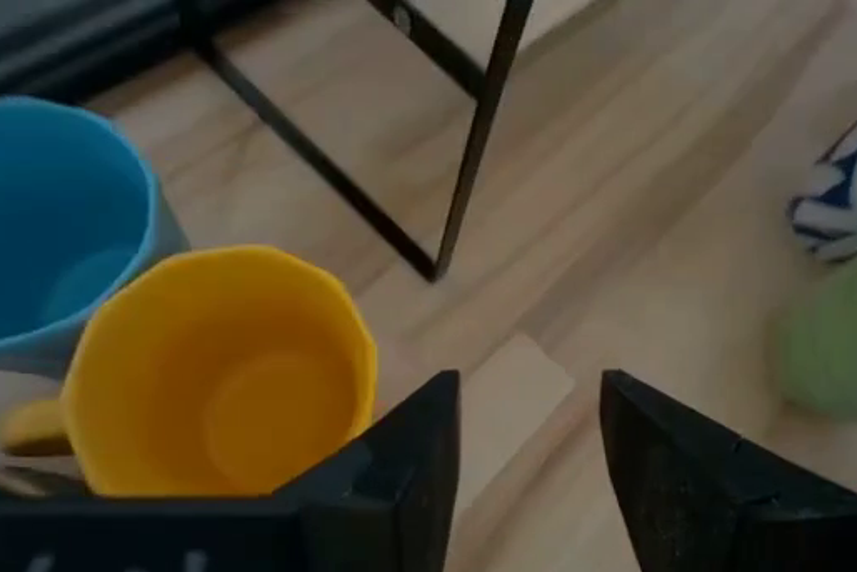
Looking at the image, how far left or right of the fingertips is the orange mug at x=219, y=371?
I'd say 5.1 in to the left.

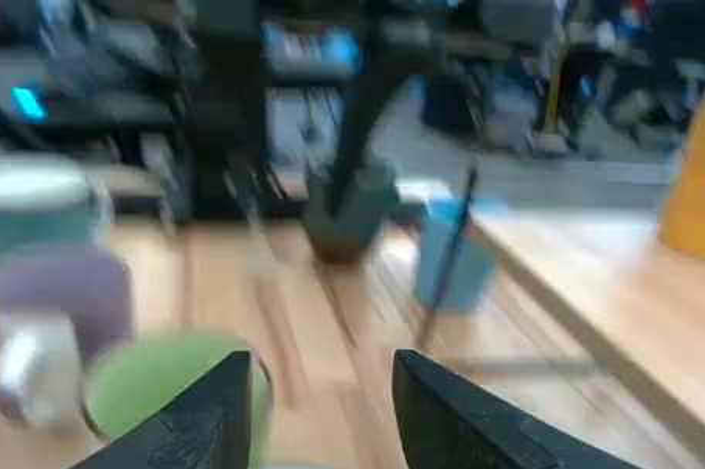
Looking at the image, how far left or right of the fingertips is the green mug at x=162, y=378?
I'd say 2.9 in to the left.

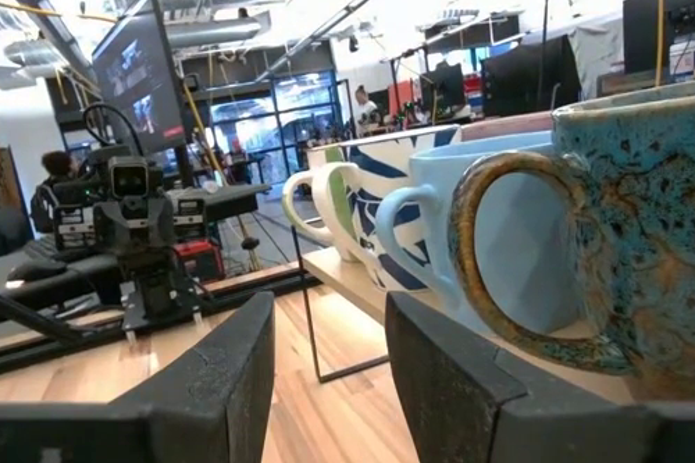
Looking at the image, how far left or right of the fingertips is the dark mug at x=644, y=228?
I'd say 3.5 in to the right.

